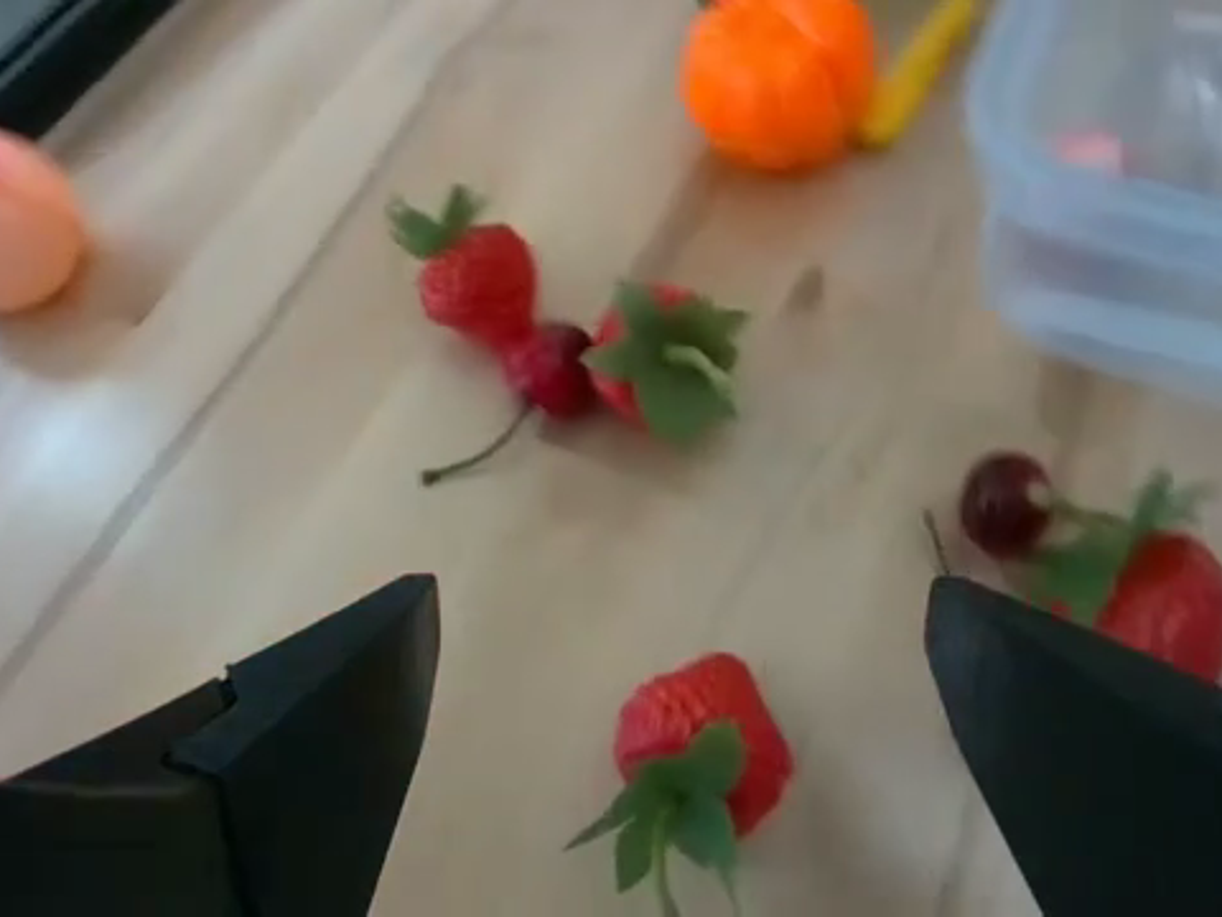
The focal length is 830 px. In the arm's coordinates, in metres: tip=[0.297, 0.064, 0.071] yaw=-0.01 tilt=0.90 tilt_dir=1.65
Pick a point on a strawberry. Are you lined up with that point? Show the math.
Strawberry: pixel (706, 739)
Spot straight below the gripper: (696, 702)
Offset right in the picture ≈ 0.001 m
Offset up in the picture ≈ -0.007 m
Picture right, in the arm's axes = (cos(yaw), sin(yaw)) = (cos(-0.01), sin(-0.01)) = (1.000, -0.010)
Picture up, in the arm's axes = (-sin(yaw), cos(yaw)) = (0.010, 1.000)
Move = offset right × picture right + offset up × picture up = 0.001 × (1.000, -0.010) + (-0.007) × (0.010, 1.000) = (0.001, -0.007) m
Goal = tip + move = (0.297, 0.064) + (0.001, -0.007) = (0.298, 0.057) m
Length of the move = √(0.001² + (-0.007)²) = 0.007 m
Lined up (within 0.02 m)? 0.007 < 0.02, so yes
